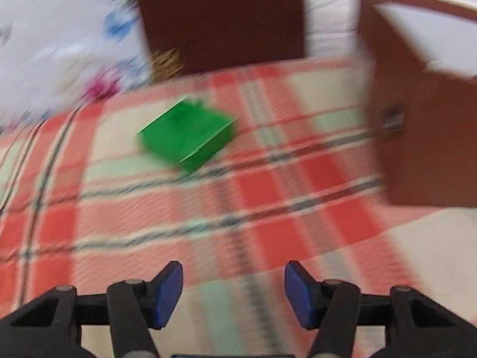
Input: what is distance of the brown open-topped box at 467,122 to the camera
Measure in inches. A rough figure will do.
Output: ~5 in
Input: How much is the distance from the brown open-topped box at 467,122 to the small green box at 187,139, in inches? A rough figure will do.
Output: ~8 in
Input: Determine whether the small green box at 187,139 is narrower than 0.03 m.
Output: No
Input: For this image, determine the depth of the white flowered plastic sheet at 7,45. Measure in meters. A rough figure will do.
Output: ~0.28 m
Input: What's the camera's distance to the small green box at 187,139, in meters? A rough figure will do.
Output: ~0.24 m
